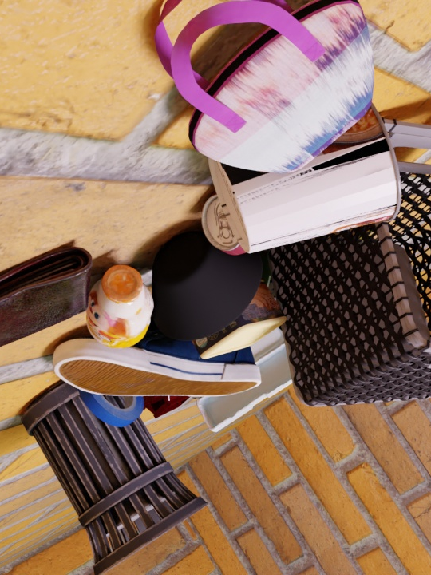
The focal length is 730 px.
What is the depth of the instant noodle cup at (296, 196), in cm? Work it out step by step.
Edge pixels: (201, 223), (397, 159)
Real size ≈ 16.8 cm
Size in pixels = √((397 - 201)² + (223 - 159)²) = 206 px
Distance from the camera = focal length · real size / size in pixels = 730 · 16.8 / 206 = 59.5 cm
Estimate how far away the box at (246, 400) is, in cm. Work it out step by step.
Edge pixels: (200, 412), (288, 354)
Real size ≈ 18.3 cm
Size in pixels = √((288 - 200)² + (412 - 354)²) = 105 px
Distance from the camera = focal length · real size / size in pixels = 730 · 18.3 / 105 = 127.2 cm
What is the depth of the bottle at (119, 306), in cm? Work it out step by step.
Edge pixels: (119, 264), (119, 348)
Real size ≈ 7.8 cm
Size in pixels = 348 - 264 = 84 px
Distance from the camera = focal length · real size / size in pixels = 730 · 7.8 / 84 = 67.8 cm
